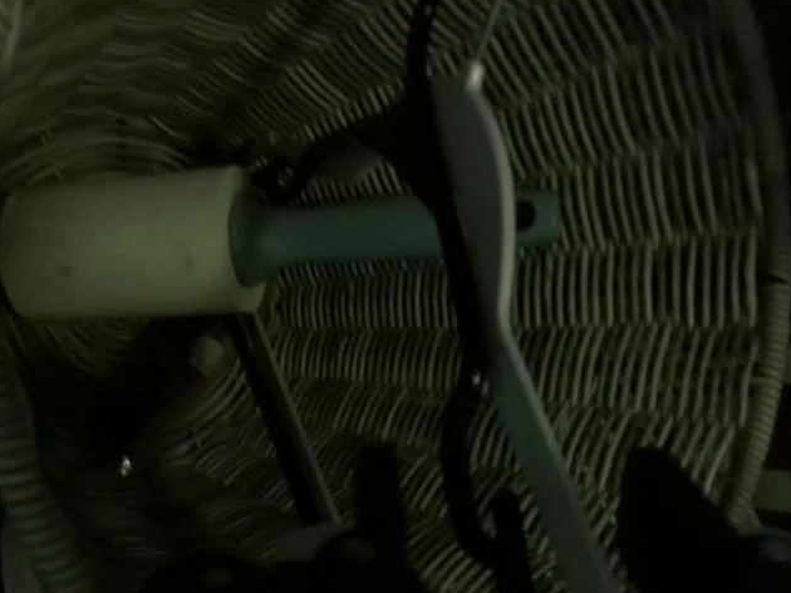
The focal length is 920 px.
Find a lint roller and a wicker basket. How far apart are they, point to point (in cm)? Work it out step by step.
Lint roller: at (161, 244), depth ≈ 37.8 cm
Wicker basket: at (155, 55), depth ≈ 39.3 cm
Difference in the image plane ≈ 8.3 cm
Depth difference = 39.3 − 37.8 = 1.5 cm
Straight-line distance = √(difference in the image plane² + depth difference²) = √(8.3² + 1.5²) = 8.4 cm
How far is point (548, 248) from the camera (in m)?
0.383
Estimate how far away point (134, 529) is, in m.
0.379
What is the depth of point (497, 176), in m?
0.259
